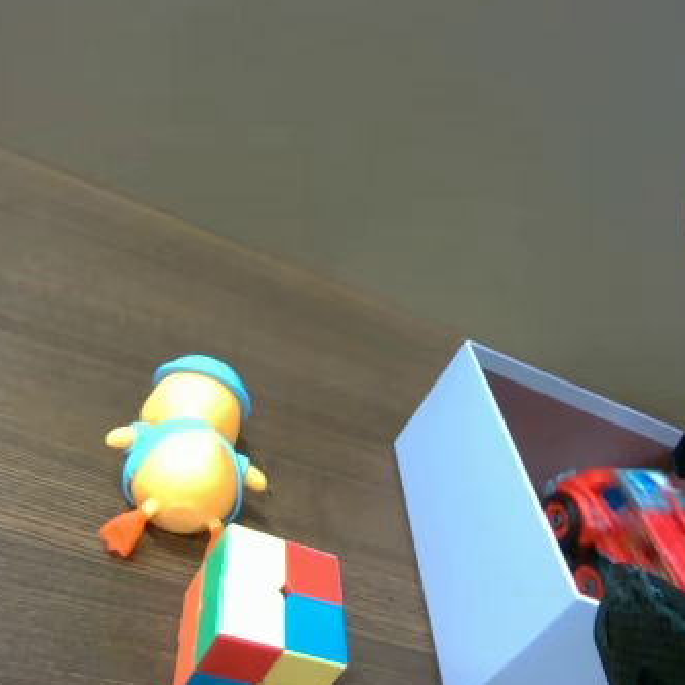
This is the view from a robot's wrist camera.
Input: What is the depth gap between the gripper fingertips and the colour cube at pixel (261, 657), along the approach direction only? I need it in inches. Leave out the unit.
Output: 3.5
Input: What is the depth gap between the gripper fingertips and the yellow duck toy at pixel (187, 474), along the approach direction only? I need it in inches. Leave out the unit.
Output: 6.6
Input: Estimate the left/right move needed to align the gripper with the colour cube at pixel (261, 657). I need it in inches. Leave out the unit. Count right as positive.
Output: -0.3
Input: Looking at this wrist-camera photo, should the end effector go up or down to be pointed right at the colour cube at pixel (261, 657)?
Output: down
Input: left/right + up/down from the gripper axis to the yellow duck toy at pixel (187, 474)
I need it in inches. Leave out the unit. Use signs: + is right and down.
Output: -1.6, 3.9
